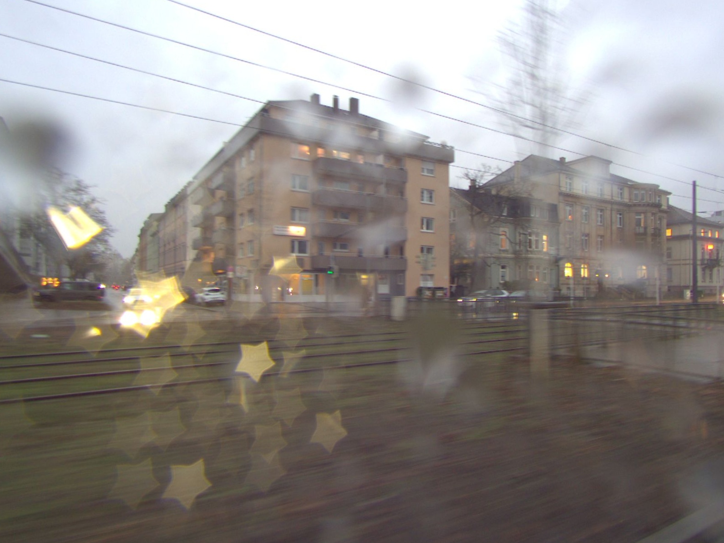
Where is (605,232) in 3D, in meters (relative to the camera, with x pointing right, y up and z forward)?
(34.94, 5.36, 64.36)

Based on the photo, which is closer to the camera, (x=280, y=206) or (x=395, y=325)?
(x=395, y=325)

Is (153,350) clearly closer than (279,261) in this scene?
Yes

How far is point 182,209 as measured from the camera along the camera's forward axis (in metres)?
69.7

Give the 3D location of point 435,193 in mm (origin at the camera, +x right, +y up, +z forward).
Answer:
(7582, 7660, 46137)

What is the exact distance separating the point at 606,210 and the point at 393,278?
128 ft

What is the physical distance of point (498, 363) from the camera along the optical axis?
336 inches

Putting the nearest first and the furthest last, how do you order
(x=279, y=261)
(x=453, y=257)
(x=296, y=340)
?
(x=296, y=340)
(x=279, y=261)
(x=453, y=257)

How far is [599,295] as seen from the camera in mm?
57188

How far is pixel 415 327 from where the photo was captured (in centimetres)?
1575

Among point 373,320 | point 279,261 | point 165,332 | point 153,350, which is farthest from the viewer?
point 279,261

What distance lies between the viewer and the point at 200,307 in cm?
3698

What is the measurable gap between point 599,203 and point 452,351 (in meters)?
63.3

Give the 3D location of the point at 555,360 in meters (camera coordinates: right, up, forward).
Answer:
(3.76, -1.65, 8.70)

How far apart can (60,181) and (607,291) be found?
2458 inches

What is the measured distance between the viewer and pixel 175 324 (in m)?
15.1

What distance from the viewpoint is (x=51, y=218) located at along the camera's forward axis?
30.9 meters

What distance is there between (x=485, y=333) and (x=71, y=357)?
10.8 metres

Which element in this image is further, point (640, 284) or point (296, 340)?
point (640, 284)

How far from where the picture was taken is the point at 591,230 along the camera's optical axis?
6288 cm

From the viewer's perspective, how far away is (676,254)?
77948 millimetres

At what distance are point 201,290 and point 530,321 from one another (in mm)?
35190

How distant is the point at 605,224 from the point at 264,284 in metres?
51.5
